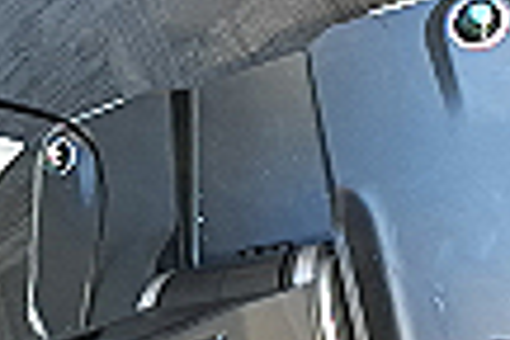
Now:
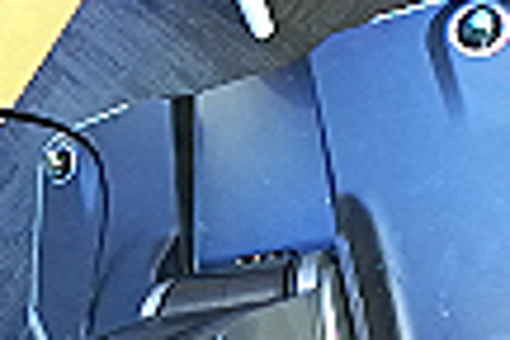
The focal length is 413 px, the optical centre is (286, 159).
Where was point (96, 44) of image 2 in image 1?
out of view
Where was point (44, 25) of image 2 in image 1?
out of view
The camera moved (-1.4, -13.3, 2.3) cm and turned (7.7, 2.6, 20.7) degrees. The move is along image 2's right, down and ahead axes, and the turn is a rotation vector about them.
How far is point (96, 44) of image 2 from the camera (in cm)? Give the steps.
Match in image 1: out of view, so can't triangulate
Depth ≈ 100.6 cm
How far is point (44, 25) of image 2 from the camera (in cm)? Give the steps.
Match in image 1: out of view, so can't triangulate
Depth ≈ 109.1 cm
